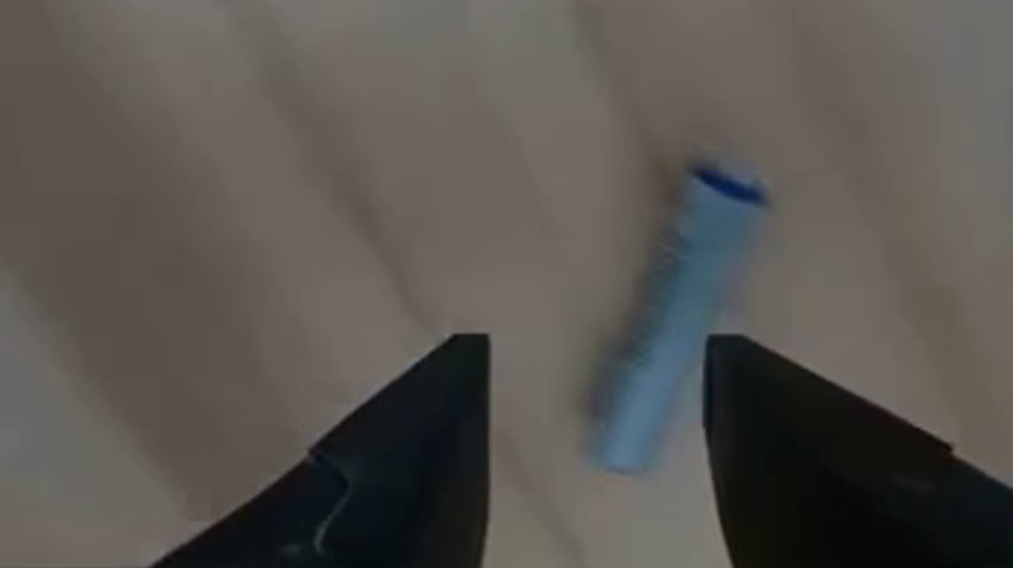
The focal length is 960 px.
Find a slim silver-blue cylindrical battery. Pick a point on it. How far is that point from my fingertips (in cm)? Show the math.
Where the fingertips would meet: at (592, 374), depth ~ 10.9 cm
Slim silver-blue cylindrical battery: at (645, 390), depth ~ 13.9 cm
Forward = object depth - fingertip depth = 13.9 - 10.9 = 3.0 cm
Right of the fingertips ~ 1.1 cm
Down from the fingertips ~ 0.8 cm
Straight-line distance = sqrt(forward**2 + right**2 + down**2) = sqrt(3.0**2 + 1.1**2 + 0.8**2) = 3.3 cm
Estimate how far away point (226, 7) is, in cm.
12.3
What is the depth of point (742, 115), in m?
0.127
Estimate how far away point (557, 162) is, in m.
0.129
